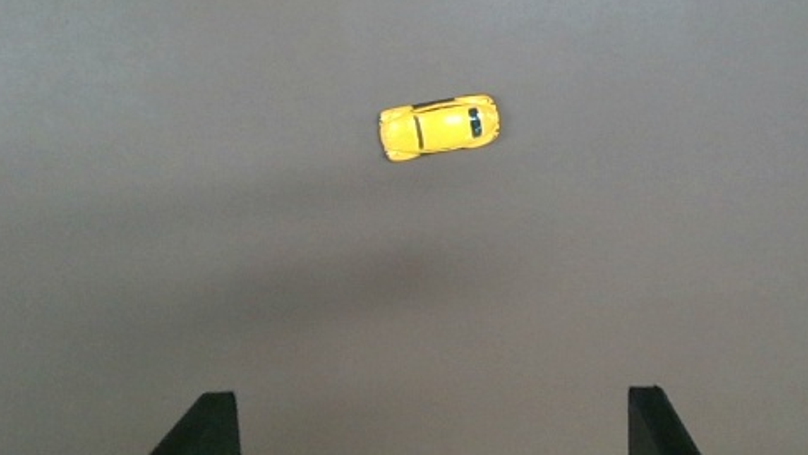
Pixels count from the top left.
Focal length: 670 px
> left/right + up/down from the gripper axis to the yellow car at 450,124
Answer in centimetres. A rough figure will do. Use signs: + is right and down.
-1, -4
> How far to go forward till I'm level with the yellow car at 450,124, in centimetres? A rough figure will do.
41
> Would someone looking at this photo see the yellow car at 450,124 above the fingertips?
yes
